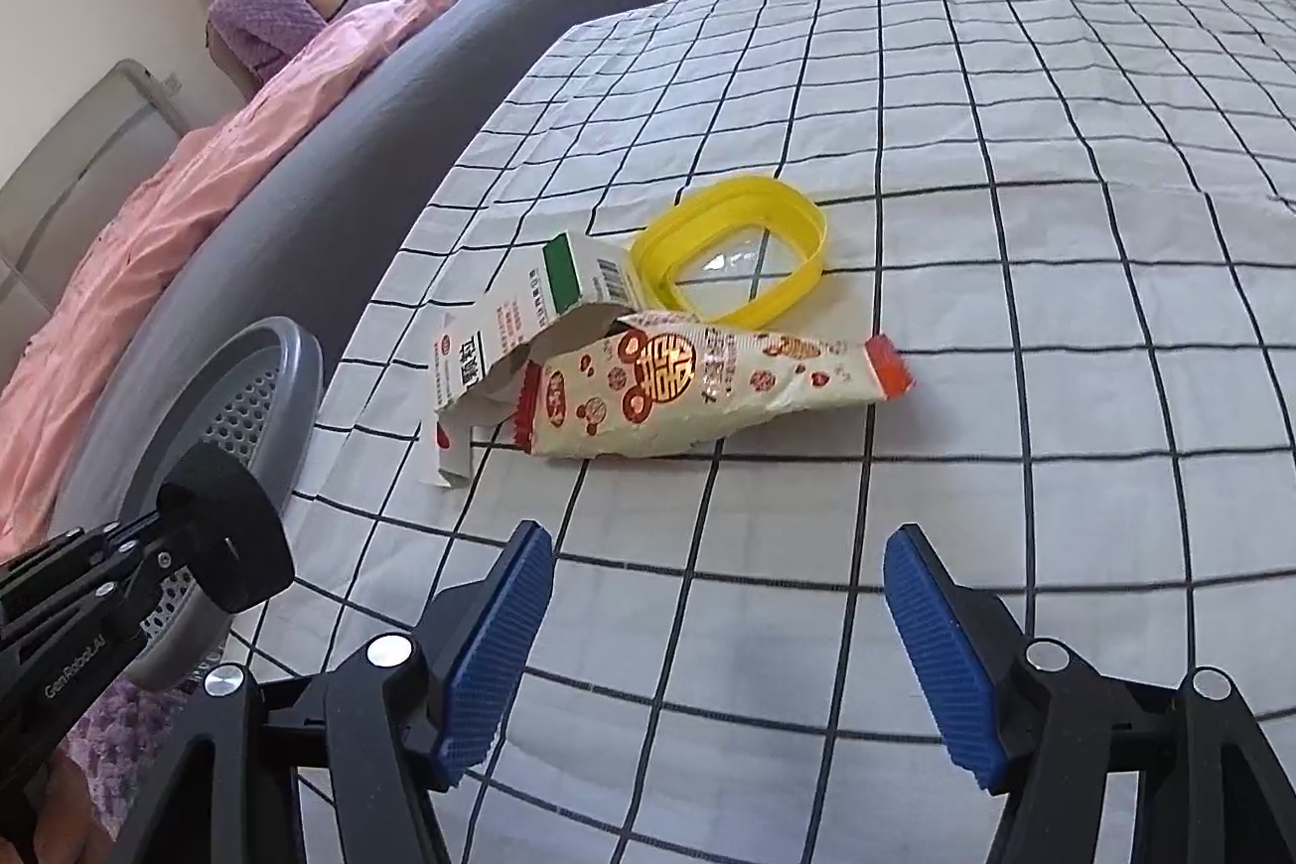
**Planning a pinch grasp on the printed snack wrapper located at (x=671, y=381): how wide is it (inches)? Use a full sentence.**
The printed snack wrapper located at (x=671, y=381) is roughly 1.4 inches across.

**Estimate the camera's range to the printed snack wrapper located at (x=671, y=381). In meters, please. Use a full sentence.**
In this image, the depth of the printed snack wrapper located at (x=671, y=381) is roughly 0.177 meters.

